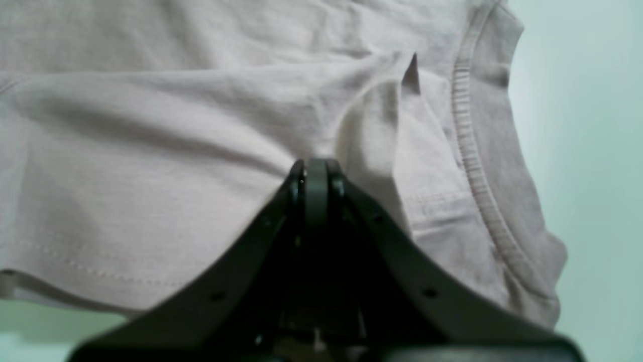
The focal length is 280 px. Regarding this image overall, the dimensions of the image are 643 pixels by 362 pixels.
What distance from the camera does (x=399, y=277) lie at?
60mm

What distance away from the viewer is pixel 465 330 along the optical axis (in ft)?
0.154

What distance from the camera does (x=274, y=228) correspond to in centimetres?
8.0

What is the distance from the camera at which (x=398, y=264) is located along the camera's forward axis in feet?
0.211

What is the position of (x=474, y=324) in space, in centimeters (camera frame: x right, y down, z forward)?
(2.7, 2.5, 4.8)

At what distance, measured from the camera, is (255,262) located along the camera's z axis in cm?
6.7

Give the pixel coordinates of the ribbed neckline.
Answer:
(469,150)

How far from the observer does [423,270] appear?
6.2 centimetres

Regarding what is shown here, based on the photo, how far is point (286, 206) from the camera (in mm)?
89

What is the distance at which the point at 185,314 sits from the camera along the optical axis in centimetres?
5.1
